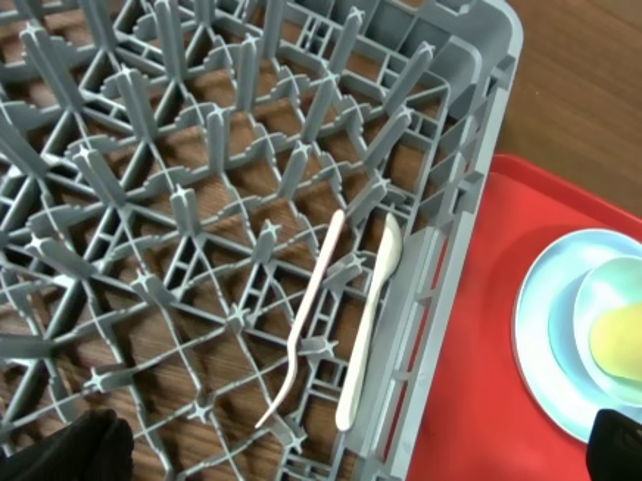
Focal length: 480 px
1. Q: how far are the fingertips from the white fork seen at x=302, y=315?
0.24 meters
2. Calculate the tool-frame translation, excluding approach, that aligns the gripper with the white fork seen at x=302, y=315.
left by 0.04 meters, down by 0.10 meters
